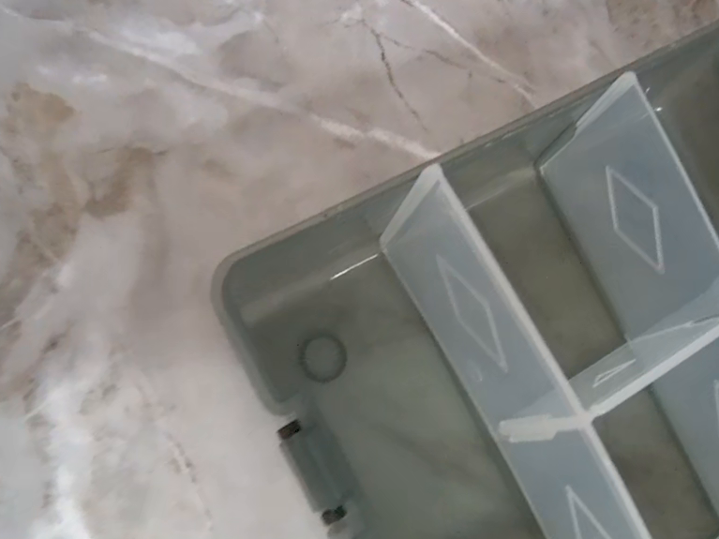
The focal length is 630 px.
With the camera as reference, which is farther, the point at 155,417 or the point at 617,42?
the point at 617,42

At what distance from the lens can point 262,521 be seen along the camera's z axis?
18.7 cm

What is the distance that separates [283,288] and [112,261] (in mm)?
53

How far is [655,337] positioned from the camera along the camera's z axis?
0.199 meters

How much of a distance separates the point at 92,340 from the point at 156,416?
0.029 m

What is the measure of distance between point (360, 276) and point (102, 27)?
4.46 inches

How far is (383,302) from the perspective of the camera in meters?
0.211

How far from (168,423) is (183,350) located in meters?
0.021

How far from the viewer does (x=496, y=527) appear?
199 millimetres

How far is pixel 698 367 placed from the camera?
0.197 m

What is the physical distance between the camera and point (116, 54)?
218 mm

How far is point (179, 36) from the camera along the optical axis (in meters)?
0.225

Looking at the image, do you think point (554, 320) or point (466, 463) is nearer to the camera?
point (466, 463)

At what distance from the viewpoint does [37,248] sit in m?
0.196

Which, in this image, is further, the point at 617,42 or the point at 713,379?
the point at 617,42

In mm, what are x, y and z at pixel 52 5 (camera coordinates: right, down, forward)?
(-99, -78, 218)

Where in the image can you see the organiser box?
[258, 287]

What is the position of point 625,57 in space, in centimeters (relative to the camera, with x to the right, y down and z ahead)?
(10.6, -7.7, 26.4)
